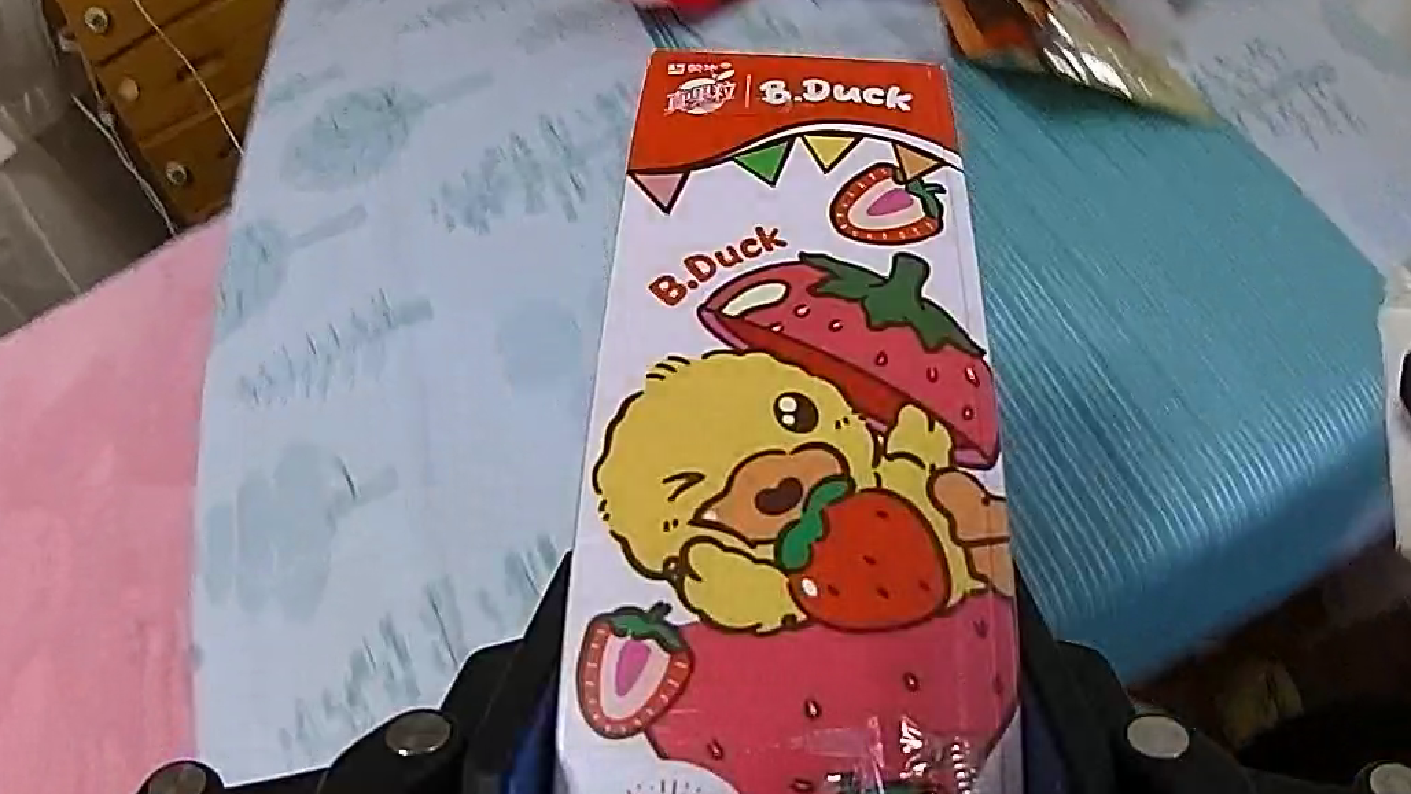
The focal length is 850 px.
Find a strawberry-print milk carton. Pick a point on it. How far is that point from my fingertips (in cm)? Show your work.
Where the fingertips would meet: pixel (772, 580), depth ≈ 13.1 cm
Strawberry-print milk carton: pixel (789, 754), depth ≈ 7.9 cm
Ahead = object depth − fingertip depth = 7.9 − 13.1 = -5.2 cm
Right of the fingertips ≈ 0.2 cm
Down from the fingertips ≈ 0.5 cm
Distance = √(ahead² + right² + down²) = √((-5.2)² + 0.2² + 0.5²) = 5.2 cm
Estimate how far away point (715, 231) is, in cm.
11.3
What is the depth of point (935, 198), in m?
0.12
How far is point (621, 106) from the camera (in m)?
0.39
